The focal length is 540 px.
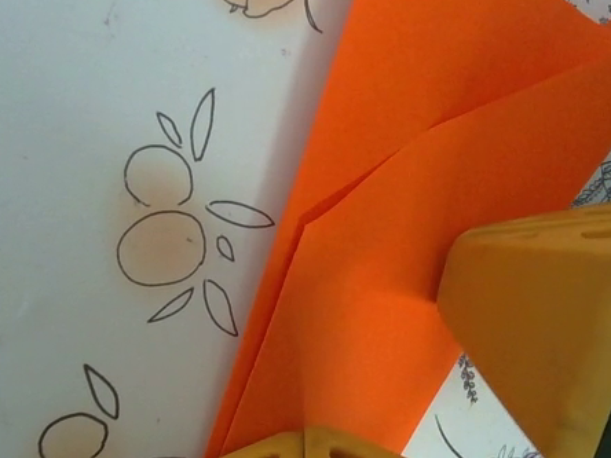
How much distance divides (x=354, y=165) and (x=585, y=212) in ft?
0.157

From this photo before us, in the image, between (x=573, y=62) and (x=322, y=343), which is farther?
(x=573, y=62)

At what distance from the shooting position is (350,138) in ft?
0.291

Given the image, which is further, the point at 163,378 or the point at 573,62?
the point at 573,62

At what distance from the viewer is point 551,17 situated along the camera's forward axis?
108mm

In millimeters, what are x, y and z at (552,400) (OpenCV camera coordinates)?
(35, 25, 77)

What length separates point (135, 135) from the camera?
0.072 meters

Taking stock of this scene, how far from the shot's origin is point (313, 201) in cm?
8.7

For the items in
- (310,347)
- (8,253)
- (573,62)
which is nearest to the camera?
(8,253)

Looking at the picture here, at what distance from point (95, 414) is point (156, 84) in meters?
0.047

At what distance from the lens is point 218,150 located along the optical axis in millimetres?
79

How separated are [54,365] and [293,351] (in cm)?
3.6

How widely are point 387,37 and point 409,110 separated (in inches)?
0.49

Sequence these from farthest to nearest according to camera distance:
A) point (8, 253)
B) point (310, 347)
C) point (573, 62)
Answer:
1. point (573, 62)
2. point (310, 347)
3. point (8, 253)

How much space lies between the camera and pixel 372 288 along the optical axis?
9.4 centimetres

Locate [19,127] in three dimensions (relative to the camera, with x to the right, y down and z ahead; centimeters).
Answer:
(-3.5, -1.2, 6.5)

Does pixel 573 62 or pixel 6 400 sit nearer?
pixel 6 400

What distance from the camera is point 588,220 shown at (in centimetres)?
9.3

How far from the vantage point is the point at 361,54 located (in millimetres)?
88

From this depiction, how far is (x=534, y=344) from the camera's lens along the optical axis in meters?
0.080

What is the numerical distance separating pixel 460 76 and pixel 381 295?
0.041m

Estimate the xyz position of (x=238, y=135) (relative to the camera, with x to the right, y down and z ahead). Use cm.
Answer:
(-1.0, -1.4, 8.0)
